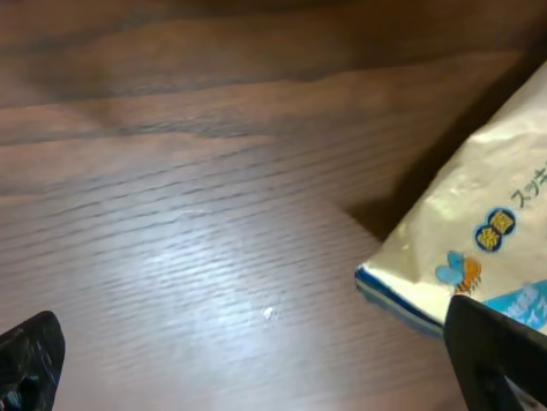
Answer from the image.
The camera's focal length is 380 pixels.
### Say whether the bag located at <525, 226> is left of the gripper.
no

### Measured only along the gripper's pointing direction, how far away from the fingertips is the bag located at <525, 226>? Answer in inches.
around 2.5 inches

